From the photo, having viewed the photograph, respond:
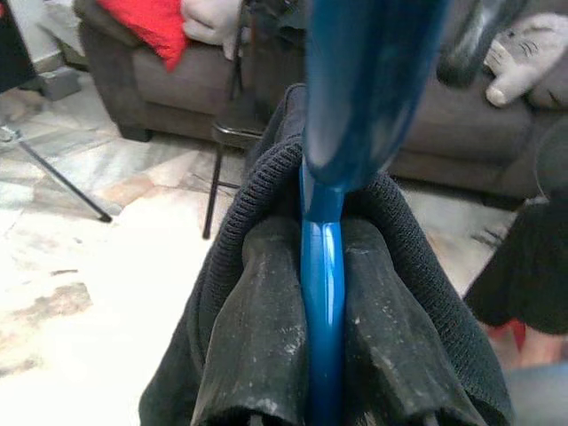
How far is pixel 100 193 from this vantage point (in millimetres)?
1235

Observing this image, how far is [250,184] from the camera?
9.0 centimetres

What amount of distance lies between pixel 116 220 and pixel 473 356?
1.202 meters

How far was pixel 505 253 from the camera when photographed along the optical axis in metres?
0.701

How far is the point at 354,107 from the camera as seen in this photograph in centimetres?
5.8

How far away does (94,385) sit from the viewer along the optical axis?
0.773m

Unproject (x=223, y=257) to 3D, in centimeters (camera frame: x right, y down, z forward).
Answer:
(-1.6, 1.1, 9.5)

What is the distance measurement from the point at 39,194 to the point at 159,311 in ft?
2.182

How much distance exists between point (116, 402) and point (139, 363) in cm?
8.8

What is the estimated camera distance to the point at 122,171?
1329 millimetres

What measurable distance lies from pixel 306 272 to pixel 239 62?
1.083 meters

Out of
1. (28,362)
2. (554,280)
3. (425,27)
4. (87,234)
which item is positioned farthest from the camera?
(87,234)

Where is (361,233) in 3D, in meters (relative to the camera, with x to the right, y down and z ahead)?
(0.019, 0.004, 0.085)

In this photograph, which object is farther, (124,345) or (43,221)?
(43,221)

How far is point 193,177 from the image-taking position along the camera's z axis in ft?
4.398

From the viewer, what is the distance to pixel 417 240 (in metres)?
0.093
